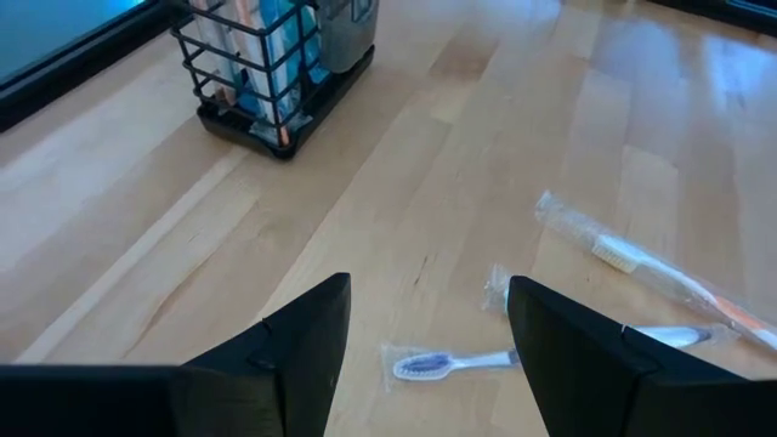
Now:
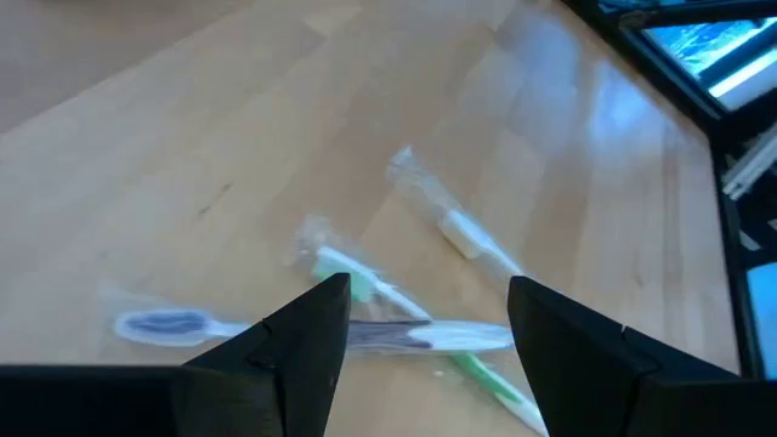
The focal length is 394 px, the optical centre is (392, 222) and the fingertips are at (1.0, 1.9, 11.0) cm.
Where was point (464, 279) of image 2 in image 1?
[631, 292]
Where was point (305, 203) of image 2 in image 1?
[482, 258]
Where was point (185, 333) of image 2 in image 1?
[438, 369]
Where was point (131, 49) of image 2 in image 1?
[336, 184]
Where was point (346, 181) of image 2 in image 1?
[506, 233]
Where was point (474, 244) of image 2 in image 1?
[628, 260]
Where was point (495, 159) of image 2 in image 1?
[626, 177]
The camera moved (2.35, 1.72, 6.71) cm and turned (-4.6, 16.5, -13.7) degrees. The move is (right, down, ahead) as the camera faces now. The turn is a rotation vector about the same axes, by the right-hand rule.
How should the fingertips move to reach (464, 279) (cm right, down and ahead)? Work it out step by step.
In image 1: (631, 292)
Lens distortion: small, but the point shifts too little to triangulate reliably
Depth ≈ 22.9 cm
Right of the camera = (x - centre x) × depth / focal length = (464 - 392) × 22.9 / 394 = 4.2 cm
Down from the camera = (y - centre y) × depth / focal length = (279 - 222) × 22.9 / 394 = 3.3 cm
From the fingertips = (right, down, depth) - fingertips = (4.2, 3.3, 22.9) - (1.0, 1.9, 11.0) = (3.2, 1.4, 11.9) cm
Is that point where the fingertips would close? no
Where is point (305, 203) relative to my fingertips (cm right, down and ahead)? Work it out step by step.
In image 1: (482, 258)
Lens distortion: small
Without the rotation = (482, 258) rotated by (4.6, -16.5, 13.7) degrees = (361, 232)
Disparity in x = 361 - 305 = 56 px
Pixels from centre = 361 - 392 = -31 px
Depth = (focal length × move right - pixels from centre × move ahead) / disparity = (394 × 2.35 - (-31) × 6.71) / 56 = (925.9 - (-208.01)) / 56 = 1133.91 / 56 = 20.2 cm
Right of the camera = (x - centre x) × depth / focal length = (305 - 392) × 20.2 / 394 = -4.5 cm
Down from the camera = (y - centre y) × depth / focal length = (203 - 222) × 20.2 / 394 = -1.0 cm
From the fingertips = (right, down, depth) - fingertips = (-4.5, -1.0, 20.2) - (1.0, 1.9, 11.0) = (-5.5, -2.9, 9.2) cm
Is that point where the fingertips would close? no
